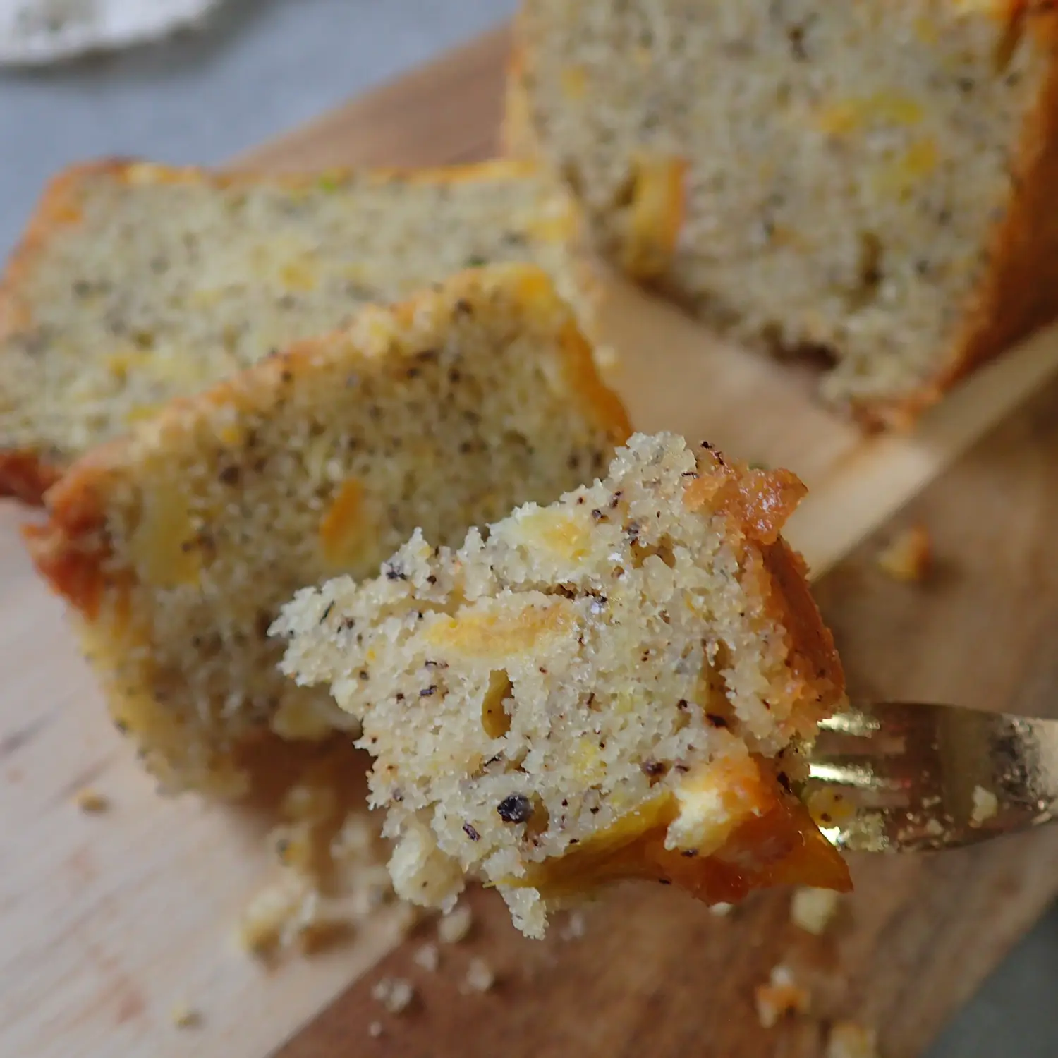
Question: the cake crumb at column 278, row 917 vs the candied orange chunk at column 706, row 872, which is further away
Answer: cake crumb

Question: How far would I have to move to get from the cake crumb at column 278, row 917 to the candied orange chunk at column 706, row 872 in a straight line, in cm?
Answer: 7.2

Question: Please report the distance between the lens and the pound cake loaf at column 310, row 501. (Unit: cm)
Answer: 22.0

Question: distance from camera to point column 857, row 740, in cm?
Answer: 21.1

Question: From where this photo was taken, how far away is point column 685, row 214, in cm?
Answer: 28.8

